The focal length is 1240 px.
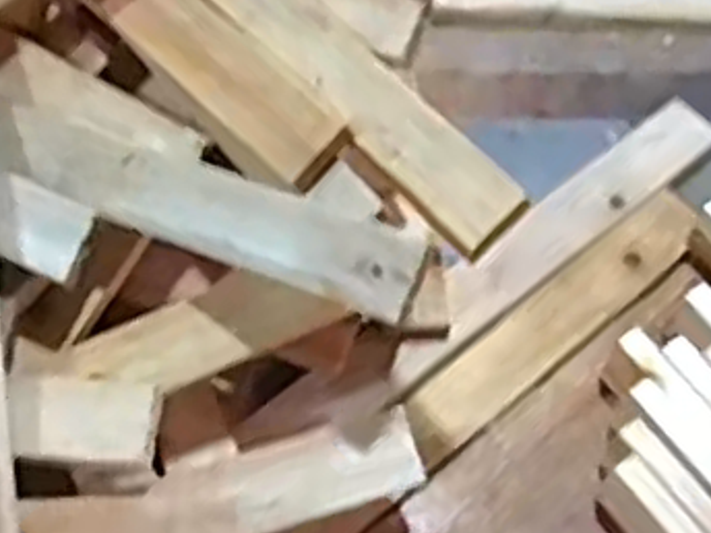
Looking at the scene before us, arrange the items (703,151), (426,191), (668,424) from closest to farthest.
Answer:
(426,191)
(668,424)
(703,151)

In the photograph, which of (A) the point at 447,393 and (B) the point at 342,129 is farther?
(A) the point at 447,393

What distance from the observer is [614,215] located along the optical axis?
0.769 metres

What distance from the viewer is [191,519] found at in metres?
0.551

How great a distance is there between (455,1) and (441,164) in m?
0.222

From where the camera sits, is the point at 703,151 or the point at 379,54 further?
the point at 703,151

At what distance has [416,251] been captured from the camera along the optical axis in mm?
564

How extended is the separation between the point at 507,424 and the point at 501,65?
0.935 ft

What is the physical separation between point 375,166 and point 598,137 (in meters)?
0.279

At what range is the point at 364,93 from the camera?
1.981 feet

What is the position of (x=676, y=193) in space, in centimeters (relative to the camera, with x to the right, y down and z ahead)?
(19.4, -4.5, 77.9)

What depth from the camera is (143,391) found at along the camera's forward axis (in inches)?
22.57

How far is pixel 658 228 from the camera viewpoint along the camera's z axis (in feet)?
2.515

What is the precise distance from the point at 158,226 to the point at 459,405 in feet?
0.660

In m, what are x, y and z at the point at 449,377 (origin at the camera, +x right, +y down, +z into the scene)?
(0.051, 0.061, 0.693)

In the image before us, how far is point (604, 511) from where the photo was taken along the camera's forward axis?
65.8cm

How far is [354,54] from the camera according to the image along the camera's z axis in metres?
0.617

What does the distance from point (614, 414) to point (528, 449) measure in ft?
0.169

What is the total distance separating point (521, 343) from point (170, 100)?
0.784 ft

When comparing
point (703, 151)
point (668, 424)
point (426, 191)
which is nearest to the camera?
point (426, 191)

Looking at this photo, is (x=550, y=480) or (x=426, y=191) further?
(x=550, y=480)

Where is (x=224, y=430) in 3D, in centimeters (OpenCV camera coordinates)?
(-7.0, 8.7, 65.4)

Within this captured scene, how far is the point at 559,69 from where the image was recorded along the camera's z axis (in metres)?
0.860
